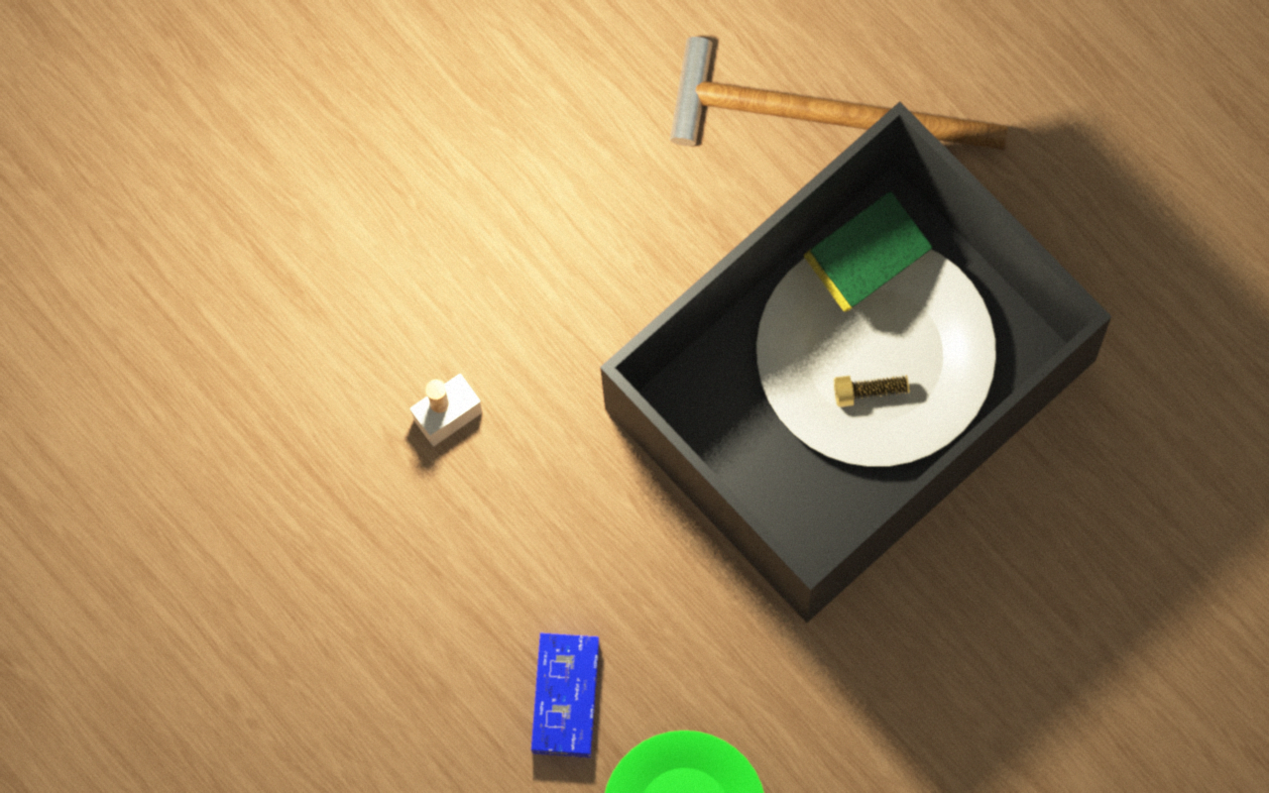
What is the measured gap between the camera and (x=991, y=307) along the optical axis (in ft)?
13.48

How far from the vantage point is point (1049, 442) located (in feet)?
13.37

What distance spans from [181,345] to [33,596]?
29.6cm

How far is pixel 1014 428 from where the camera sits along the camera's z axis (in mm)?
4045

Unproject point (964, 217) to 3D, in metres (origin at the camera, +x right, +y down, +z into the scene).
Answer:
(0.332, -0.180, 4.068)

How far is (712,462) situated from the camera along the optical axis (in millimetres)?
4075

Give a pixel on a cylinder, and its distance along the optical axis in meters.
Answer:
(437, 396), 3.993 meters

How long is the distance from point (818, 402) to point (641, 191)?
289 millimetres

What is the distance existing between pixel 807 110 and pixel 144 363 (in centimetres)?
72.5

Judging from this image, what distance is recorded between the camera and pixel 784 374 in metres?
4.08

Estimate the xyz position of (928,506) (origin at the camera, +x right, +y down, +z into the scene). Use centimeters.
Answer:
(29.2, 10.9, 402.2)

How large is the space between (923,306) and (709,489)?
1.106 feet

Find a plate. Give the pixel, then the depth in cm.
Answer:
(871, 343), 409.8 cm

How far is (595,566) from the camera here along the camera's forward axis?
4.05m

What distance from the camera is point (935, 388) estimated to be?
408.5cm

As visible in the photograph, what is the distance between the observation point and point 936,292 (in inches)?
161.52
